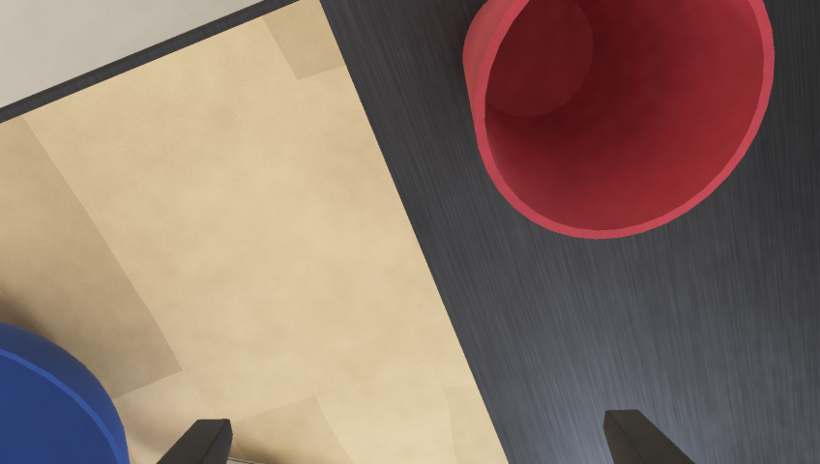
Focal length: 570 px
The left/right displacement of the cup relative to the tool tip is 0.082 m to the right.
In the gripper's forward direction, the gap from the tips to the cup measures 0.131 m.
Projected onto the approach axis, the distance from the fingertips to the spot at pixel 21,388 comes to 0.144 m.
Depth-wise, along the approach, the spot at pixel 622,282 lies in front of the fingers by 0.168 m.
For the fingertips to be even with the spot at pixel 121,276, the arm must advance 0.151 m.
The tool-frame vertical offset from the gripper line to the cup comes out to 0.043 m up.
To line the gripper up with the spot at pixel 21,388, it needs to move 0.206 m to the left.
